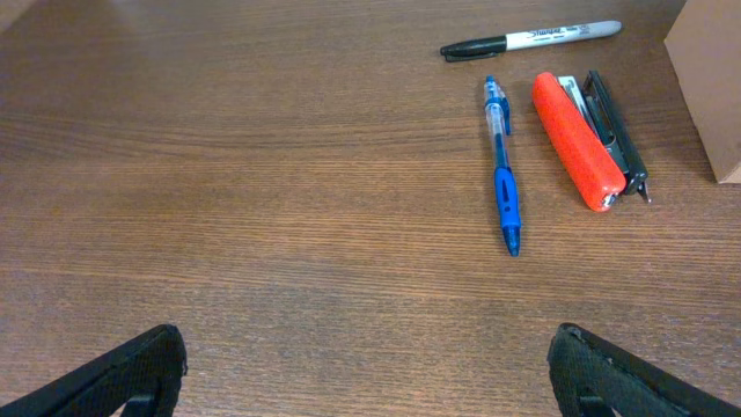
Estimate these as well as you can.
Q1. Can you tell me the distance from the gripper's fingers to the box at <703, 38>? Answer in cm.
A1. 28.8

Q2. With 50 cm more along my pointing direction, would I still be short of the blue pen at <498, 104>? True or false?
A2. false

Q3. quick one: wrist camera frame, up or down for the fingers to point at the blue pen at <498, 104>
A3. up

Q4. I need to point straight at the marker at <479, 48>. How much left/right, how much up/down? Answer in cm. Count right and up as positive.
A4. (8.6, 5.6)

